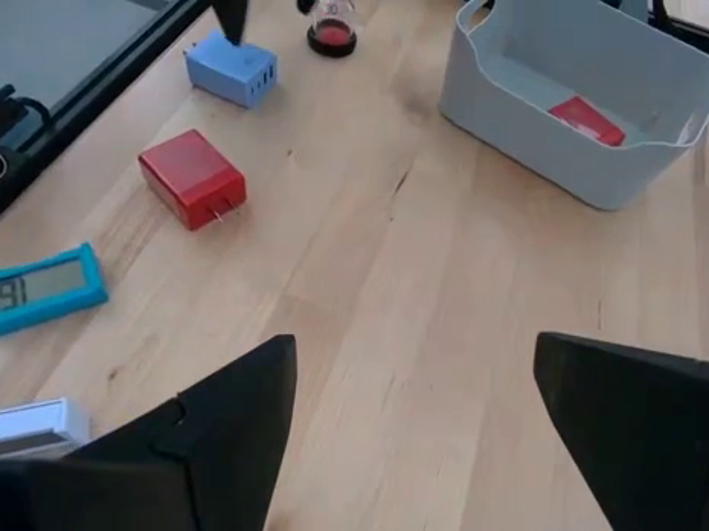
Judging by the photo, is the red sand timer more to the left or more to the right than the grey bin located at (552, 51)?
left

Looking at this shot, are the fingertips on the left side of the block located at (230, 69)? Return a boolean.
False

